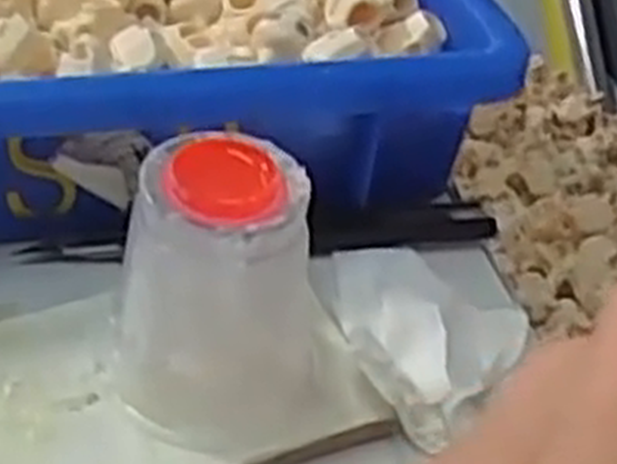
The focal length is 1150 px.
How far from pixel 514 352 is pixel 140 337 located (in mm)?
111

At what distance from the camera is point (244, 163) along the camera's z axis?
27.2cm

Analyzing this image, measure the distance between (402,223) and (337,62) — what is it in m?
0.059

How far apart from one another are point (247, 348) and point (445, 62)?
105 millimetres

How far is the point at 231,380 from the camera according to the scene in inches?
11.51

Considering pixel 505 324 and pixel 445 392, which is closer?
pixel 445 392

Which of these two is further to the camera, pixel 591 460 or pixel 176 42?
pixel 176 42

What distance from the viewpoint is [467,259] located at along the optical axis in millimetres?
368

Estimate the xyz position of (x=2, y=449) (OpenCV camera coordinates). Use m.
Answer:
(-0.074, 0.053, 0.276)

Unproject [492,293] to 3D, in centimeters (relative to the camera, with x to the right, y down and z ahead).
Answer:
(5.4, 1.8, 35.5)

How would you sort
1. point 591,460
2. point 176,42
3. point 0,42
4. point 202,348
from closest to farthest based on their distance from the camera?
point 591,460, point 202,348, point 0,42, point 176,42

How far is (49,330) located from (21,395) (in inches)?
0.94

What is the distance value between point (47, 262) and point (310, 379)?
0.090m

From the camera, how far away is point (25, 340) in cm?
30.4

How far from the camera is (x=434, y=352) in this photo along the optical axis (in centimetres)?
31.6

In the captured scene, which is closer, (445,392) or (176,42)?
(445,392)

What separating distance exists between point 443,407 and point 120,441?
8.2cm

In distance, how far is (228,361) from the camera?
11.55 inches

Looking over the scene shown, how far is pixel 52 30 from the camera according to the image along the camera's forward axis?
0.364 meters

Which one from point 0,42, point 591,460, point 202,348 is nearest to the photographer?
point 591,460

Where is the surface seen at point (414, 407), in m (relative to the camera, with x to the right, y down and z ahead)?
(0.026, 0.044, 0.305)

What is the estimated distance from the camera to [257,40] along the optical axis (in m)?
0.355

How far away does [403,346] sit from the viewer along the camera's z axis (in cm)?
31.7
